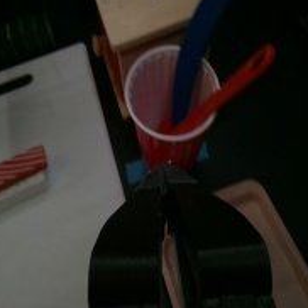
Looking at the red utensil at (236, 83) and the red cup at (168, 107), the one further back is the red cup.
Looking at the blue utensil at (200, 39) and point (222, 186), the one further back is point (222, 186).
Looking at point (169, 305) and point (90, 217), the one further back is point (90, 217).
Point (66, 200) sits 347 millimeters from the camera.
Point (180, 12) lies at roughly 335 millimeters from the camera.
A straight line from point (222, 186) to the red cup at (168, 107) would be 106 millimeters long.
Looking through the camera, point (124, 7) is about 344 millimeters away.
